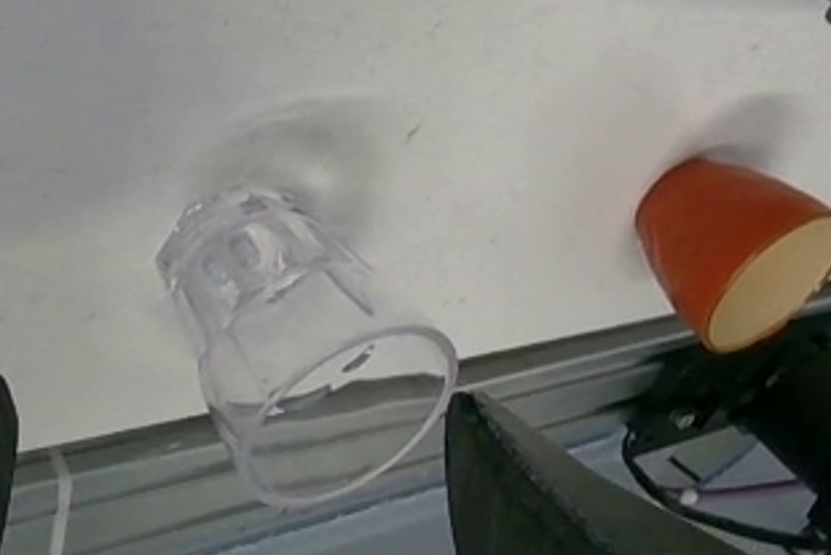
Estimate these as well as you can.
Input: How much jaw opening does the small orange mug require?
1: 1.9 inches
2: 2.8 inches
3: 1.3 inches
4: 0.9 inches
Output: 2
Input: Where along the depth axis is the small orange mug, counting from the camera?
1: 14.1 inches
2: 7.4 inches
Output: 1
